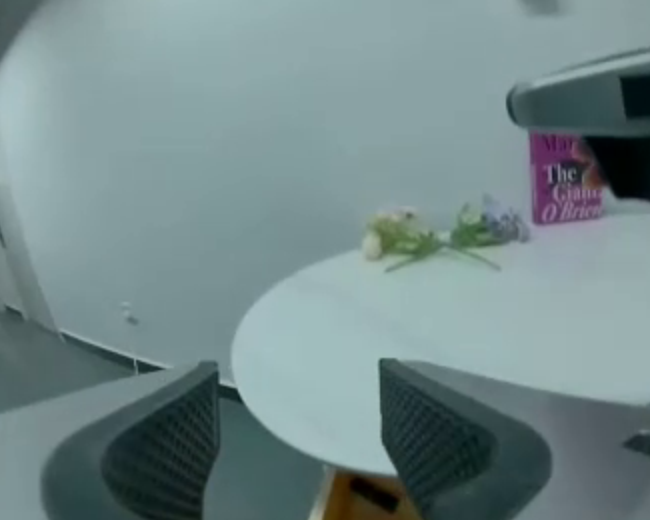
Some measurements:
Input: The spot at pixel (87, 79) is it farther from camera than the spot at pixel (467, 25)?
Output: yes
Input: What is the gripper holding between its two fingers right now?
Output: It isn't holding anything; the space between its fingers is empty.
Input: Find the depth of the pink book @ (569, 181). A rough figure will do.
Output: around 561 millimetres
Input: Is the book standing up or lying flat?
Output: The book is standing upright.
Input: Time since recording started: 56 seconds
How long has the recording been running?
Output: The recording has been running for 56 seconds.
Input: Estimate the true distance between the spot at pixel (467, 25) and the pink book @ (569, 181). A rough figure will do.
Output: around 409 millimetres
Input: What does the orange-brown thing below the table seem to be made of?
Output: It looks like wood.
